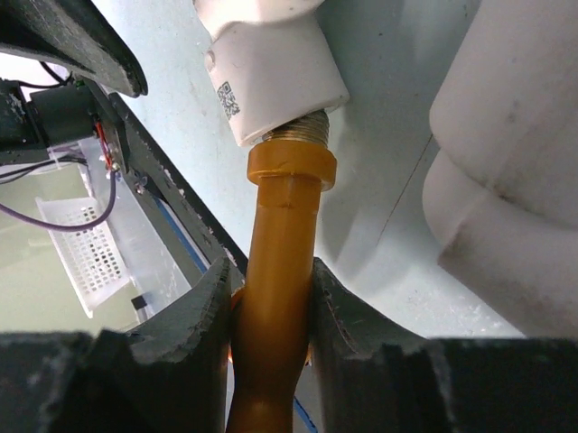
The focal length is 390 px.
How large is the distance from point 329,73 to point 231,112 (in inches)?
1.19

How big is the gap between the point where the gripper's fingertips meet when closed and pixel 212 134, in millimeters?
105

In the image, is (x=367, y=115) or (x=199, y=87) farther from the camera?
(x=199, y=87)

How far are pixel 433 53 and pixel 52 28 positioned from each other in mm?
96

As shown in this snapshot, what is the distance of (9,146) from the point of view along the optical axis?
380 millimetres

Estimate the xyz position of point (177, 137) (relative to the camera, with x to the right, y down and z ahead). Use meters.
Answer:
(-0.080, -0.057, 0.276)

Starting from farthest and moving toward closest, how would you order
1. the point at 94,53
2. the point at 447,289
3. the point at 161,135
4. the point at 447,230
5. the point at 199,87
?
the point at 161,135, the point at 199,87, the point at 447,289, the point at 94,53, the point at 447,230

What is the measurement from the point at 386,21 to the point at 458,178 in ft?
0.200

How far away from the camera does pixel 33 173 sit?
0.789 m

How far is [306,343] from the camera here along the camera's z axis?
108 millimetres

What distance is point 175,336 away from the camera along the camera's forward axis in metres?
0.075

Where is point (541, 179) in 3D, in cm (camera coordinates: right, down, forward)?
(3.3, -0.5, 5.2)

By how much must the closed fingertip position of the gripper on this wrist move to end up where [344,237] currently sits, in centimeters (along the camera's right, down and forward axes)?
(2.9, -1.0, 0.6)

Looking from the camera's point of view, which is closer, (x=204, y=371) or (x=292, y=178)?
(x=204, y=371)

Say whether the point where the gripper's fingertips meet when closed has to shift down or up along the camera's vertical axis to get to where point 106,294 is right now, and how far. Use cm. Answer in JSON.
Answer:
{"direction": "down", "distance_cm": 14.6}

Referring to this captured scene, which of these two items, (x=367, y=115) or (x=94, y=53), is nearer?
(x=94, y=53)

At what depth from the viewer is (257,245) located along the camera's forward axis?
4.38 inches

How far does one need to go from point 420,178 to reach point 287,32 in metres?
0.055

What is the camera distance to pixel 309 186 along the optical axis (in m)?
0.113

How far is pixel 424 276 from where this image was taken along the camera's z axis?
12.7 cm

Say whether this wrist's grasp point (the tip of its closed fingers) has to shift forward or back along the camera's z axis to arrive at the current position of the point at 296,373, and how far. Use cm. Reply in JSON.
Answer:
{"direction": "back", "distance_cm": 4.4}

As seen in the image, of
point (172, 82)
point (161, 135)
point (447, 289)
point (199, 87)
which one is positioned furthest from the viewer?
point (161, 135)

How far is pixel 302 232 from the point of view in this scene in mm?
111

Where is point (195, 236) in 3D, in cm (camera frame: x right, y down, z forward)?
(-7.9, 1.7, 32.3)

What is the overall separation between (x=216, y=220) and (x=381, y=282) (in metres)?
0.157

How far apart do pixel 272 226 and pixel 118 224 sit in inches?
25.64

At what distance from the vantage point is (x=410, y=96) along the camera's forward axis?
107 mm
